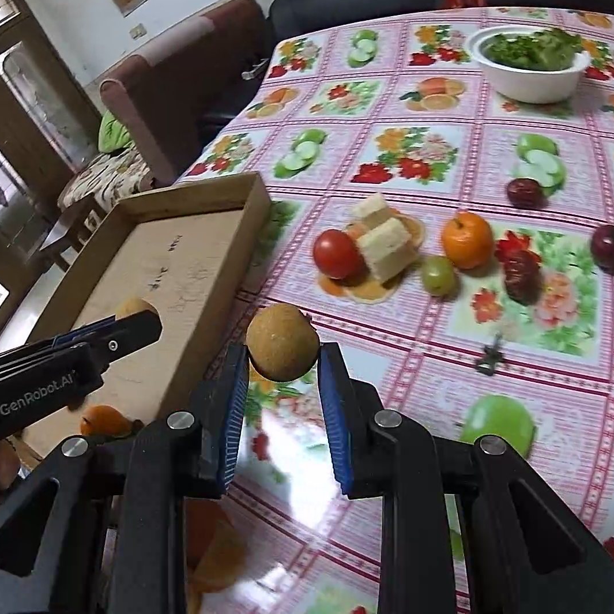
Query: If someone accidentally deleted half the image and the orange at (467, 243) vanished, which half went, right or left?
A. right
B. left
Result: A
Query: If the picture were rotated 90 degrees to the left, would the orange at (467, 243) sit above or below the tomato at (336, 256)?
A. above
B. below
Result: A
Query: Of left or right, which half of the picture lacks the part of the box at (176, 248)?
A. left
B. right
Result: B
